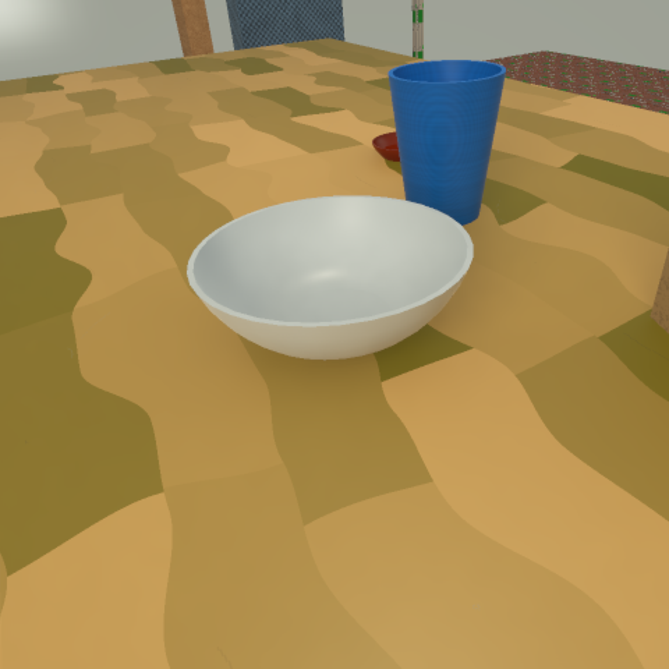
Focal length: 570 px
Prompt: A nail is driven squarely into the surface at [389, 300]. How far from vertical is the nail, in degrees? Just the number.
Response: 5

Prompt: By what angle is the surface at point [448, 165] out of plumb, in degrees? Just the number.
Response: 7

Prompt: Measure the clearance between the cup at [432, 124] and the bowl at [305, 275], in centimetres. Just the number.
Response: 6

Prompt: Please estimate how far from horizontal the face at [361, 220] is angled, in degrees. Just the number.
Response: 62

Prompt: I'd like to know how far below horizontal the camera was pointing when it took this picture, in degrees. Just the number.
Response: 34

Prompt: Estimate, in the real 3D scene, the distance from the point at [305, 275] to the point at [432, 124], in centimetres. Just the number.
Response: 13

